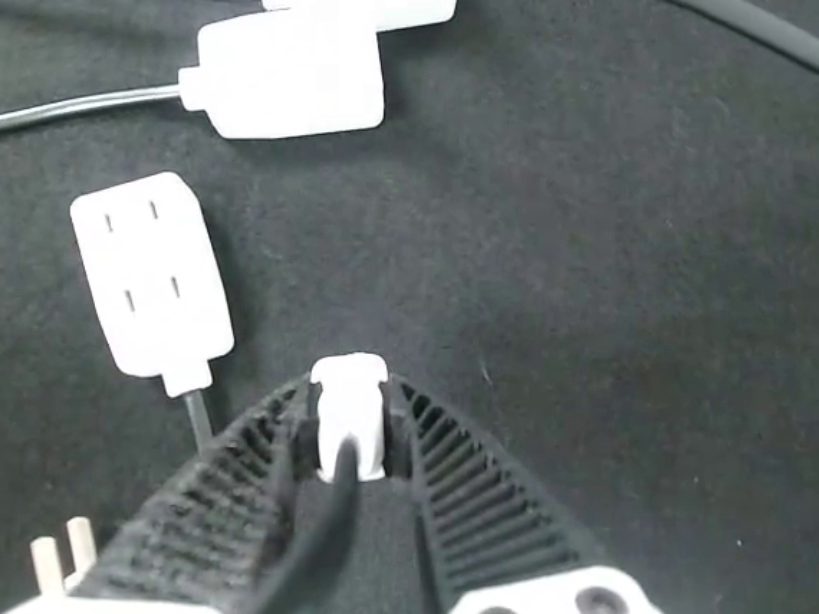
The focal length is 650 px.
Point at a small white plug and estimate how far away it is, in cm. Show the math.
Position in the image: (295, 72)
Edges: (180, 85), (380, 62)
Size in the image = sqrt((380 - 180)^2 + (85 - 62)^2) = 201 px
Physical size ≈ 5.4 cm
Distance from the camera = focal length * physical size / size in the image = 650 * 5.4 / 201 = 17.5 cm
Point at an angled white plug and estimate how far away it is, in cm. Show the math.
Position in the image: (141, 230)
Edges: (127, 184), (186, 393)
Size in the image = sqrt((186 - 127)^2 + (393 - 184)^2) = 217 px
Physical size ≈ 5.6 cm
Distance from the camera = focal length * physical size / size in the image = 650 * 5.6 / 217 = 16.8 cm
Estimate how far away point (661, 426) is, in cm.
17.8
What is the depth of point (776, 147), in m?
0.191
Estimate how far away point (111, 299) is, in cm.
16.6
